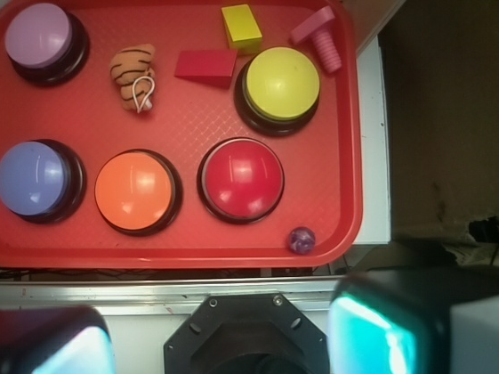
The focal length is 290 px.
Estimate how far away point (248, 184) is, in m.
0.26
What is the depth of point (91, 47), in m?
0.29
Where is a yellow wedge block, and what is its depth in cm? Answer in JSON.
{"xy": [242, 26], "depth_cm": 28.2}
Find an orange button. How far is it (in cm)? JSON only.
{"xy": [134, 191], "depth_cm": 25.6}
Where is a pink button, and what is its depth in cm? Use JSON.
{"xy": [39, 33], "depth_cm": 26.1}
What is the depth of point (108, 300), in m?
0.29
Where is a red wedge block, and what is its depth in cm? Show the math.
Location: (207, 68)
Edge pixels: (201, 82), (209, 50)
Size in the image = √((209 − 201)² + (82 − 50)²) = 33 px
True size ≈ 3.4 cm
Depth = focal length × true size ÷ size in the image = 290 × 3.4 ÷ 33 = 29.9 cm
